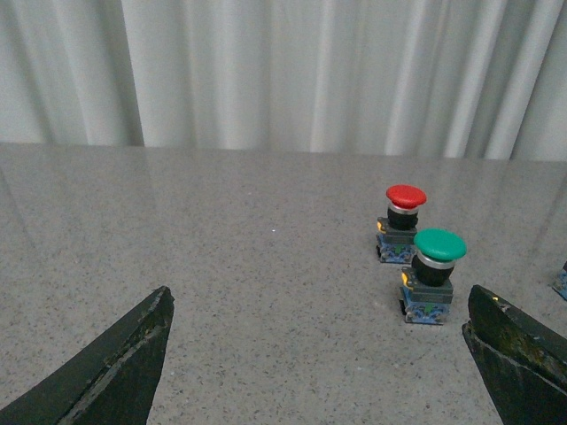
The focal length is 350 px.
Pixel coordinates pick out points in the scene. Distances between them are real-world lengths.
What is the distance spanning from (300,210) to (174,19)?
0.40 m

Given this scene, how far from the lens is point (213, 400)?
233mm

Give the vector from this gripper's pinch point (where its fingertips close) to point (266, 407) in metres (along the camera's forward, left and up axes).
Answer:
(0.128, 0.020, -0.103)

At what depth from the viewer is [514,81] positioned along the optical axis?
2.054 ft

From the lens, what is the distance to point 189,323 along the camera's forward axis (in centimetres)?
29.3

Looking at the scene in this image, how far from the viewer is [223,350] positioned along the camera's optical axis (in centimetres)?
26.9

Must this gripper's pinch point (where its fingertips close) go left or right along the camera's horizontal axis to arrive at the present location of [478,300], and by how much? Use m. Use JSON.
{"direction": "right", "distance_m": 0.042}

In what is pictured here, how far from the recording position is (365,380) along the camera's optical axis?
0.25m

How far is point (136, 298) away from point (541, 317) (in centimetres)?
36.0

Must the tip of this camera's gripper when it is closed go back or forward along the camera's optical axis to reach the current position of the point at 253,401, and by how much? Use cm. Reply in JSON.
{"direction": "forward", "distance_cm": 13.2}

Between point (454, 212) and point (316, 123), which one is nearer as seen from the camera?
point (454, 212)

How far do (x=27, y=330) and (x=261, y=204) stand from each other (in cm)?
28.8

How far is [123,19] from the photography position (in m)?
0.60

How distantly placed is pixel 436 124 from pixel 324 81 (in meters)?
0.24

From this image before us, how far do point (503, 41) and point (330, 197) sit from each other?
429 millimetres

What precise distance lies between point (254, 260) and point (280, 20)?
43.7 centimetres

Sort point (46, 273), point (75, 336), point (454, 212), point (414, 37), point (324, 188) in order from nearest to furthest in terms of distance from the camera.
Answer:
1. point (75, 336)
2. point (46, 273)
3. point (454, 212)
4. point (324, 188)
5. point (414, 37)

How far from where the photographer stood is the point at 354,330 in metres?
0.29

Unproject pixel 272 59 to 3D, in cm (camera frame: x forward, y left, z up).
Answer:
(62.1, 1.9, 27.8)

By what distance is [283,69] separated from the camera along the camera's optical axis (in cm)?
62.8

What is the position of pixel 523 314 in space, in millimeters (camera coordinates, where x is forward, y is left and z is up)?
(84, -58, -23)

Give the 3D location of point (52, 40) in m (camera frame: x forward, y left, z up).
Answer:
(0.605, 0.398, 0.307)

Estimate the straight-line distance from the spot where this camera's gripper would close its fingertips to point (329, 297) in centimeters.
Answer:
23.1

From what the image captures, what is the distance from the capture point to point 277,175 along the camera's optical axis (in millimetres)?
573

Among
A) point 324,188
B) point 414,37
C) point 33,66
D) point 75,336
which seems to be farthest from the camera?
point 33,66

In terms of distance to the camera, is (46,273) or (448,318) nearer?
(448,318)

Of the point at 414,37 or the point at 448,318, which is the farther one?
the point at 414,37
